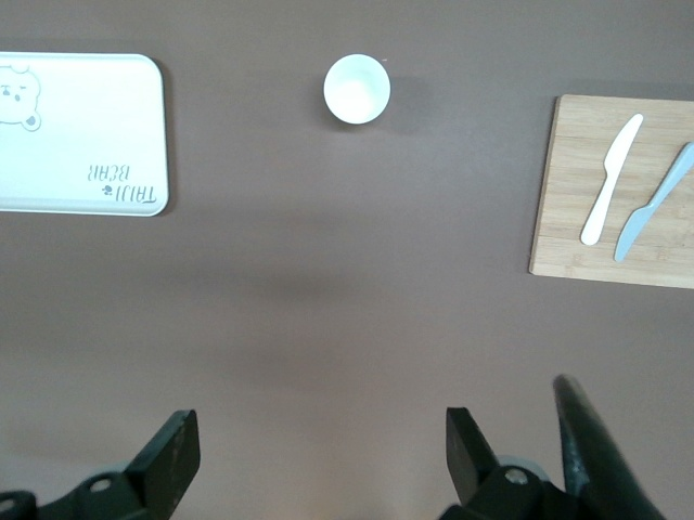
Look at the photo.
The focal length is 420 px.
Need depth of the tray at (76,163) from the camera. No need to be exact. 61 cm
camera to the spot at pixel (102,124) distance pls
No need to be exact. 59 cm
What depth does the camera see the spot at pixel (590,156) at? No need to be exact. 54 cm
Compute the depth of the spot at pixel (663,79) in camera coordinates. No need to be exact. 53 cm
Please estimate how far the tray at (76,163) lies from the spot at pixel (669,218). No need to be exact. 83 cm
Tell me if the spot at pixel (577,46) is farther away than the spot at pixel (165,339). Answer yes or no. No
